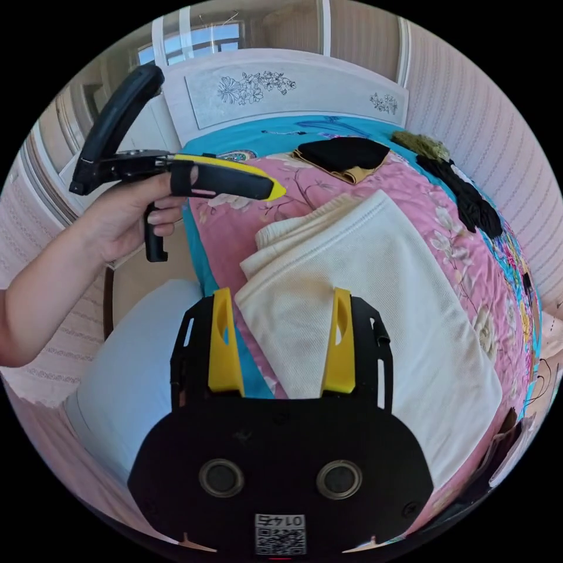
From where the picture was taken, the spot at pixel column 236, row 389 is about 5.9 cm away.
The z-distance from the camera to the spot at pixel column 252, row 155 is 41.9 cm.
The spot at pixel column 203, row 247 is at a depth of 28.2 cm.
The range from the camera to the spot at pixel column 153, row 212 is 13.6 cm.
